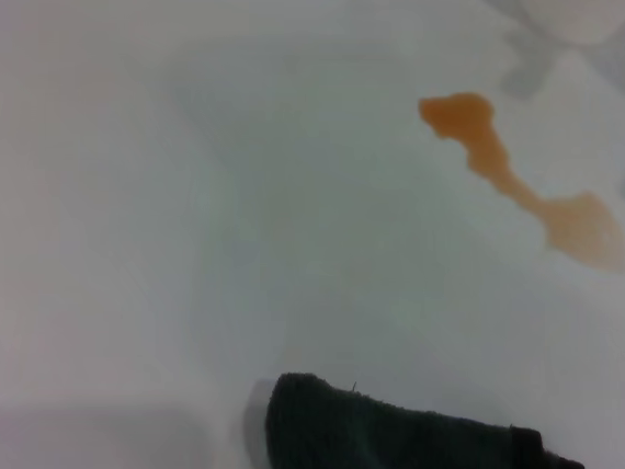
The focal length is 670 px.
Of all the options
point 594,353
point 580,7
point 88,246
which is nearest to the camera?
point 88,246

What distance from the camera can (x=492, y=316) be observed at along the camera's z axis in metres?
0.244

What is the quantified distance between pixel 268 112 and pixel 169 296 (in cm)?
8.6

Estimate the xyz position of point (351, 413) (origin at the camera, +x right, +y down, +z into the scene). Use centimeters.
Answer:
(1.1, 5.2, 19.6)

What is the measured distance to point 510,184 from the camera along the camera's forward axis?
0.899 ft

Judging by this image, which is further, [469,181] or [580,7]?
[580,7]

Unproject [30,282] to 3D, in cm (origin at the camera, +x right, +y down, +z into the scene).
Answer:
(-8.8, 1.5, 21.0)

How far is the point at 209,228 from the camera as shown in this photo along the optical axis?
233mm

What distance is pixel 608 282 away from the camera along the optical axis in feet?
0.866

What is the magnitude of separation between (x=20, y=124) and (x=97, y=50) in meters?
0.043

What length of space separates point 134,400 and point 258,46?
0.150 metres

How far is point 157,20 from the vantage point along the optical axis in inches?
10.54

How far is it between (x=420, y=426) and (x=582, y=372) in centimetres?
7.6

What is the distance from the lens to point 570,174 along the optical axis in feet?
0.932

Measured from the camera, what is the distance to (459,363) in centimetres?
23.3

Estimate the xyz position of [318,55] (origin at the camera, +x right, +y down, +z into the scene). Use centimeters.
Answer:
(0.3, -7.5, 28.0)

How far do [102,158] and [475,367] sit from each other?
0.489 ft

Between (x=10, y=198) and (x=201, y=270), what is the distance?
0.066m

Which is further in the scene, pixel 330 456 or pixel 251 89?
pixel 251 89

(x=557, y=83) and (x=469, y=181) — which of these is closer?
(x=469, y=181)

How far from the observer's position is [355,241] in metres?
0.244

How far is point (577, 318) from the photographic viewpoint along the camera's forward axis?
0.253 meters

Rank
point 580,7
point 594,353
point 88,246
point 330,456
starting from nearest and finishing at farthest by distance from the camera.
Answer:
point 330,456 → point 88,246 → point 594,353 → point 580,7
